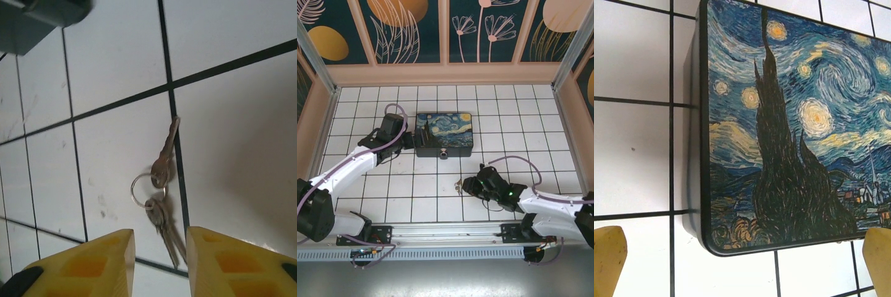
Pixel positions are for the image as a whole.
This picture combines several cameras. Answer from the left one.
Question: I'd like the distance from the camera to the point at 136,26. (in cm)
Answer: 14.1 centimetres.

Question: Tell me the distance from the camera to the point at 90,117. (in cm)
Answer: 17.9 centimetres.

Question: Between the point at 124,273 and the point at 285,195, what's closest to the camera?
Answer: The point at 124,273.

